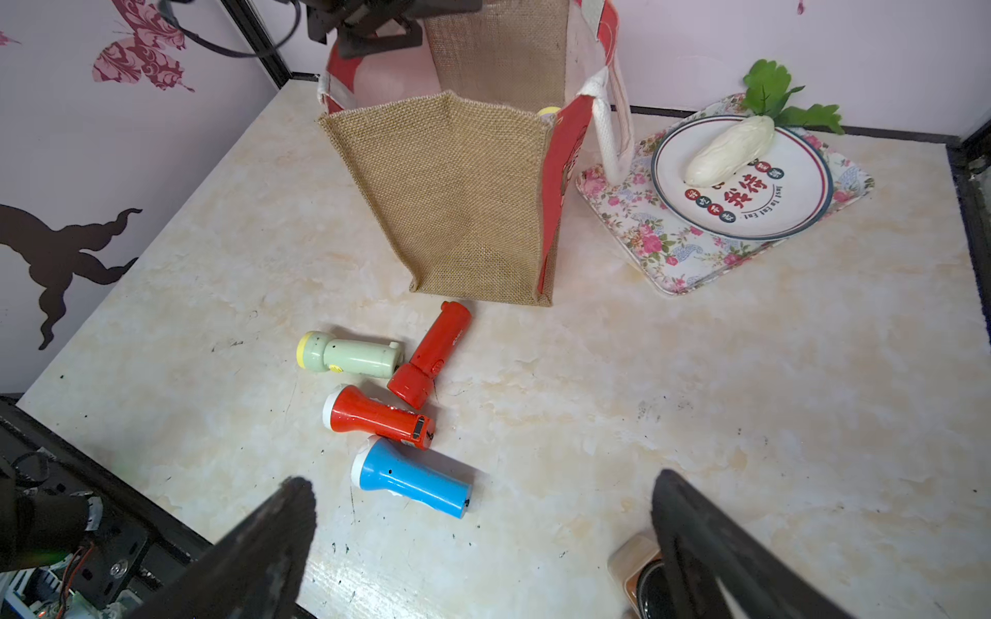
<question>distance from fingertips to the floral tray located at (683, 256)? In centimetres, please. Digits only.</question>
<answer>43.0</answer>
